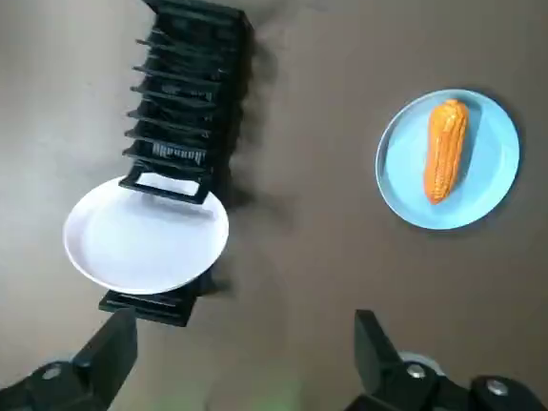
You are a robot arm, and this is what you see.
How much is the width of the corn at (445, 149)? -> About 4.2 cm
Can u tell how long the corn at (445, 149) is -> About 13.5 cm
